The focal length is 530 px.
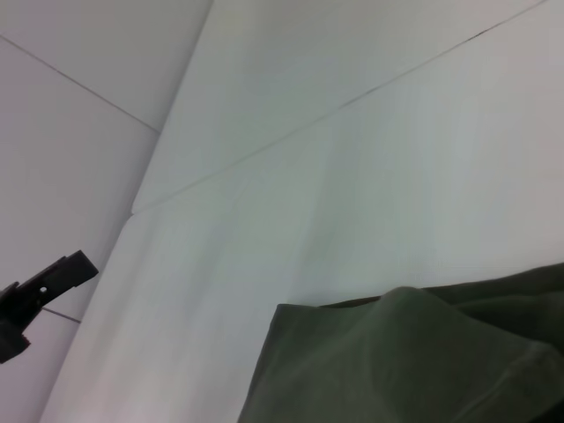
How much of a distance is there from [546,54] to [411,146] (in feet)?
0.373

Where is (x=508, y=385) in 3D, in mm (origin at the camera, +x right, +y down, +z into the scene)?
(101, 78, 247)

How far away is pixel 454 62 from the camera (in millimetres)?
435

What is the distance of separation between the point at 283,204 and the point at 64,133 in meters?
0.587

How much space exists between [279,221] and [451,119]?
202 mm

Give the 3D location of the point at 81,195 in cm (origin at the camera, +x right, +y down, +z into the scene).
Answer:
(-36.7, -3.4, 96.1)

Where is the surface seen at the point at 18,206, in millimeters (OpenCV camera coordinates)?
(-445, -13, 893)

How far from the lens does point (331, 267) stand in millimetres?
435

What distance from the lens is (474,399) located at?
0.257 meters

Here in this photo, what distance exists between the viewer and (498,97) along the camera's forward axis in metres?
0.378

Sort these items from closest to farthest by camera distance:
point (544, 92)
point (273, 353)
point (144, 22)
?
1. point (544, 92)
2. point (273, 353)
3. point (144, 22)

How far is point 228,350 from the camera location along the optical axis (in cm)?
49.9

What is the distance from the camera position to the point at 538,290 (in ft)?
0.911

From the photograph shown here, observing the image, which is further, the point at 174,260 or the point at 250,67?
the point at 250,67

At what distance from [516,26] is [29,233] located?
796 mm

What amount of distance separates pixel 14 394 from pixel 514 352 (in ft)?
2.686

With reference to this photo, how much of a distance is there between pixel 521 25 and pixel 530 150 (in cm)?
11.7

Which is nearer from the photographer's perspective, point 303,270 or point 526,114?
point 526,114

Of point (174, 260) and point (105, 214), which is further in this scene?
point (105, 214)

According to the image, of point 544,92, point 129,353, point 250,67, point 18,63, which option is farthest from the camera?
point 18,63

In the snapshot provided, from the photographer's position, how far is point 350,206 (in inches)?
17.88

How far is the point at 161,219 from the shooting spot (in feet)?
2.688

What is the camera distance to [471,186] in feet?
1.177
